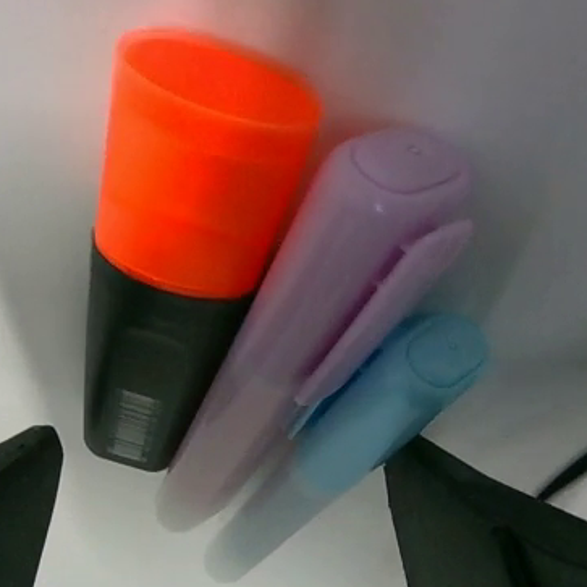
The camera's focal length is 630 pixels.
**Question:** With the orange highlighter @ (214,123) as the fixed target, is the pink highlighter @ (375,233) moved down or up in the image?
**Answer:** up

**Question:** Which way — right or left — should the gripper move to back off from the blue highlighter @ (429,361)?
**Answer:** left

**Question:** Hey, in this wrist-cam shot, is the pink highlighter @ (375,233) down or up from the blue highlighter @ (429,361)?
**Answer:** up

**Question:** Which horizontal direction does the blue highlighter @ (429,361) take toward the orange highlighter @ (214,123) in this image, right or left?
**Answer:** left

